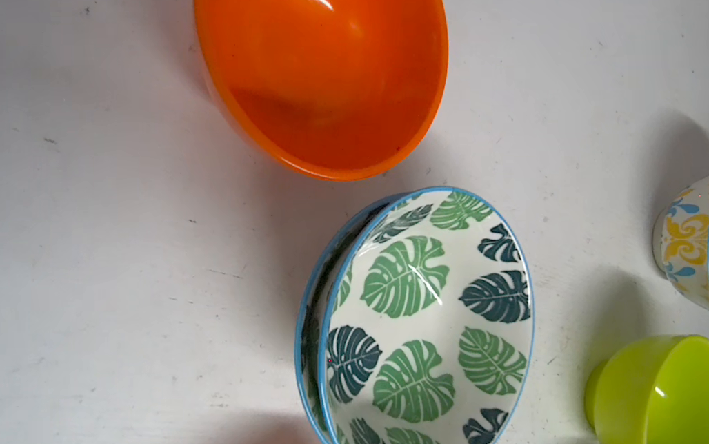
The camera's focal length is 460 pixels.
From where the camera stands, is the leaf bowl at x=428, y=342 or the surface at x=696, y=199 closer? The leaf bowl at x=428, y=342, it seems.
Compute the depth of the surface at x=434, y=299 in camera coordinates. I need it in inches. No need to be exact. Roughly 10 in.
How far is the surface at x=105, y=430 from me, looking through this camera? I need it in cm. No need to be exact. It's 19 cm away.
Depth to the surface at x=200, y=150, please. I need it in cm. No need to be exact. Somewhere near 21 cm.
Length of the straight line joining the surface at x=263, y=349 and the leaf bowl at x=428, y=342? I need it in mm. Estimated: 86 mm.
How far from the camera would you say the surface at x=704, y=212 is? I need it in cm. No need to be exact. It's roughly 35 cm from the lens.
